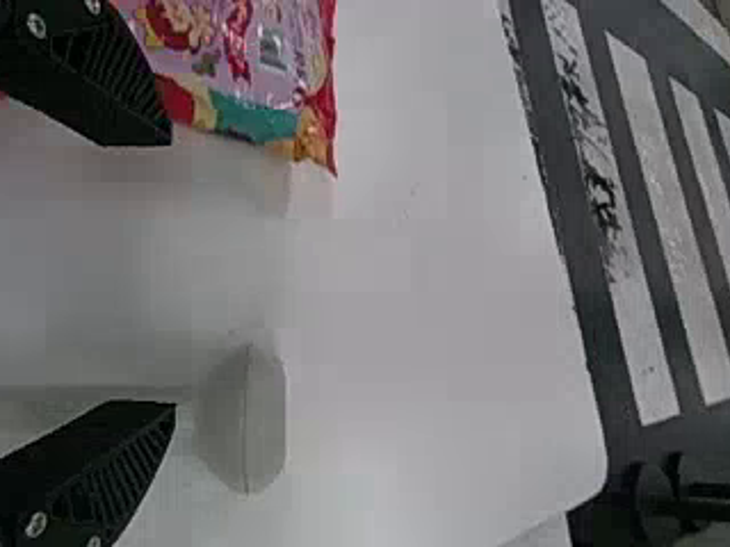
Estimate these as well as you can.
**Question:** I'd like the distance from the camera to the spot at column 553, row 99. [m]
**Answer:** About 2.367 m

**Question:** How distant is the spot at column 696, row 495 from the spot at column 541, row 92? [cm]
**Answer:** About 190.9 cm

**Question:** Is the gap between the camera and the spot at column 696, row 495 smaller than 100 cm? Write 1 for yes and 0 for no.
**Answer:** 0

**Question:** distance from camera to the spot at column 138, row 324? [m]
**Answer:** About 0.257 m

